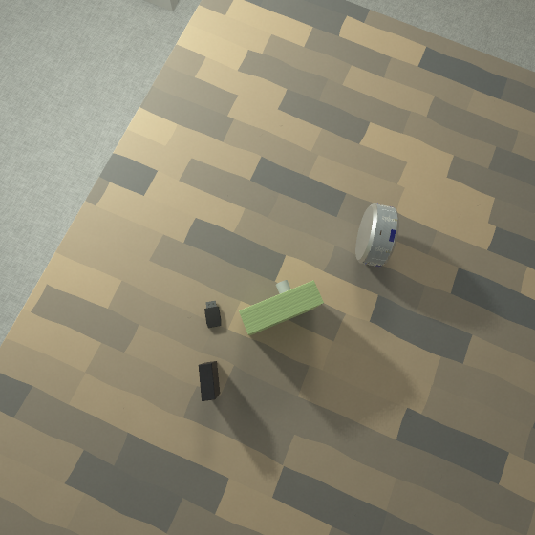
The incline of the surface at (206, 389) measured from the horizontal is 0°.
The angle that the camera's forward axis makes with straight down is 12°.
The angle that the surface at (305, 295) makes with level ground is 0°.
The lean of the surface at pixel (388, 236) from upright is 72°.
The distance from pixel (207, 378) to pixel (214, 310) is 0.102 m.
